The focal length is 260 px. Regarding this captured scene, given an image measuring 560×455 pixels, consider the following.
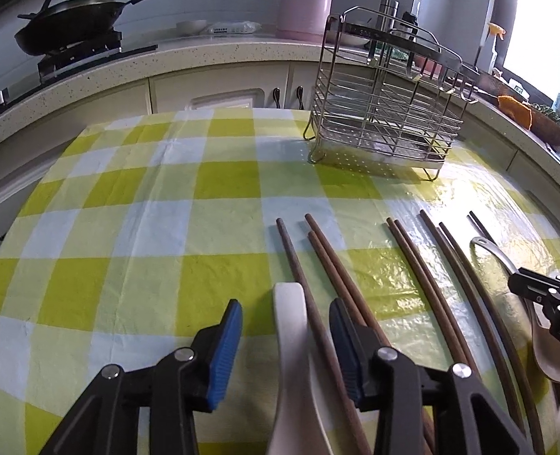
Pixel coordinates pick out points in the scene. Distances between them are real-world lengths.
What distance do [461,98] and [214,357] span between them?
28.0 centimetres

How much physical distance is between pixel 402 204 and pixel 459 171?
18.7 centimetres

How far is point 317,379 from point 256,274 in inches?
2.89

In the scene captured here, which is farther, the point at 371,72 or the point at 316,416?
the point at 371,72

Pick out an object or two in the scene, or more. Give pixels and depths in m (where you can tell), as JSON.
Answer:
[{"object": "wooden chopstick", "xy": [308, 298]}, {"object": "white ceramic spoon", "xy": [293, 385], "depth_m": 0.098}]

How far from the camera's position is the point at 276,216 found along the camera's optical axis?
0.644ft

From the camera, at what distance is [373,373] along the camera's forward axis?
70mm

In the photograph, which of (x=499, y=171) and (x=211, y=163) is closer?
(x=211, y=163)

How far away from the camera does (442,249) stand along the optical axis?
18.8 centimetres

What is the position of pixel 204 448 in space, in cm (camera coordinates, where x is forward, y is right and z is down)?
(8.3, -3.7, 10.3)

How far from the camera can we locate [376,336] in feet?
0.283

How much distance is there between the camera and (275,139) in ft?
0.942

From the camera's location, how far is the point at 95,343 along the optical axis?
0.361 ft

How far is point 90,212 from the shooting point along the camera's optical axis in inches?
7.16

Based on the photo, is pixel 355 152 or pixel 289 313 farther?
pixel 355 152

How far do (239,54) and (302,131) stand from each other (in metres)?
0.221

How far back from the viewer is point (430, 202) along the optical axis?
23.7 centimetres

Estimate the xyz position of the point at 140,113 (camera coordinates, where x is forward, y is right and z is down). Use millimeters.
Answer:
(368, -242, -202)
